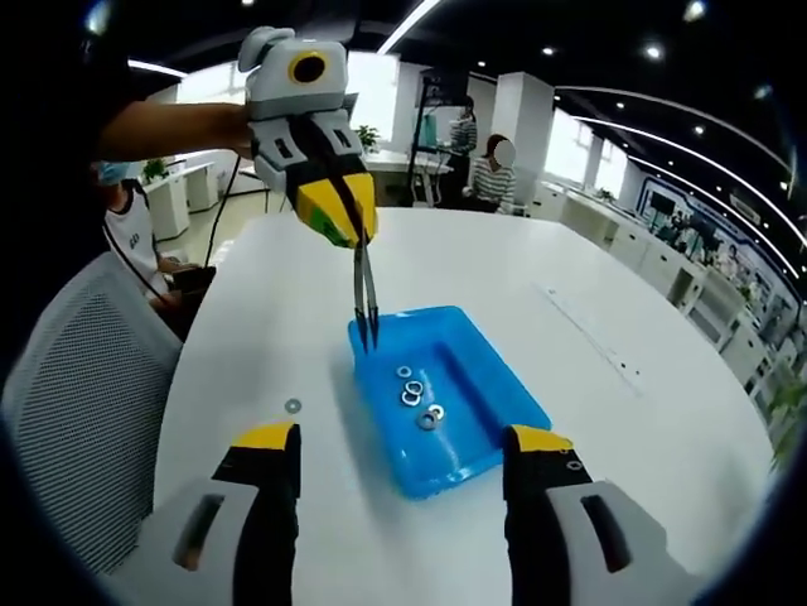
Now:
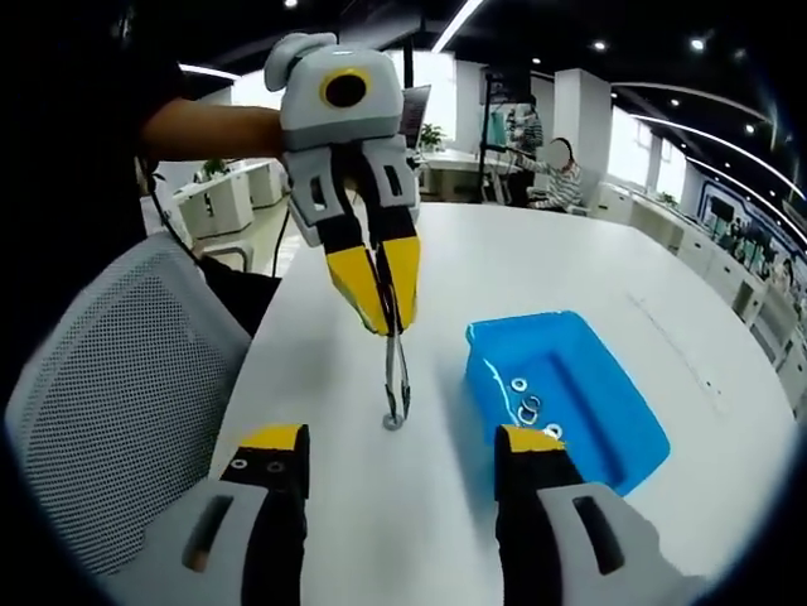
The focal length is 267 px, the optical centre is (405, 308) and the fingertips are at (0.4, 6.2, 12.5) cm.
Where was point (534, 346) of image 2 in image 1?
[417, 338]
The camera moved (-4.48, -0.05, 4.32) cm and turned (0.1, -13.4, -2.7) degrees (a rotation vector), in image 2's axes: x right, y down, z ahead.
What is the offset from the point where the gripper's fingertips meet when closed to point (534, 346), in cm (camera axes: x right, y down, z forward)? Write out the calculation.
Match in image 1: (417, 338)
Lens distortion: too large to triangulate
Depth by eye ≈ 23.5 cm
Right of the camera ≈ 12.4 cm
Down from the camera ≈ 3.7 cm
Offset = (right, down, depth) − fingertips = (12.4, 3.7, 23.5) − (0.4, 6.2, 12.5) = (12.0, -2.5, 11.0) cm
Would the fingertips close on that exact spot? no
